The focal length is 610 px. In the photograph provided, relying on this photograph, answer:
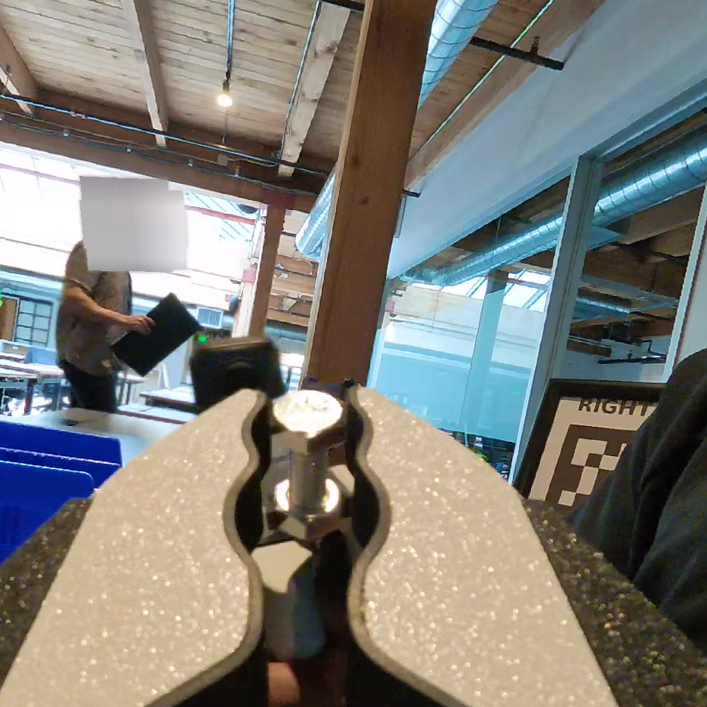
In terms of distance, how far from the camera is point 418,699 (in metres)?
0.063

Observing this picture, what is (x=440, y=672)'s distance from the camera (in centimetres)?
6.5

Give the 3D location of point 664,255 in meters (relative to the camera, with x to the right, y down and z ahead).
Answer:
(2.269, -0.626, 4.869)

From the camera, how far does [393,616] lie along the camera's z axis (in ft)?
0.238

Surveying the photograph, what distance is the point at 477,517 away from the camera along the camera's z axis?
0.091m

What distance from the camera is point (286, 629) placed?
20.9cm

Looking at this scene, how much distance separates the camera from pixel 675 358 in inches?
91.81

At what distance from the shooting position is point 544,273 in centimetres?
494.7

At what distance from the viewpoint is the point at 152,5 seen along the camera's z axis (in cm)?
450.5

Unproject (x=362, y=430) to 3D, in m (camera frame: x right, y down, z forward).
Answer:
(0.001, 0.016, 0.114)

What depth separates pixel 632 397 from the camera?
2.636ft

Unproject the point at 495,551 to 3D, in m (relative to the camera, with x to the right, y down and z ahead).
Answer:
(0.020, 0.029, 0.085)
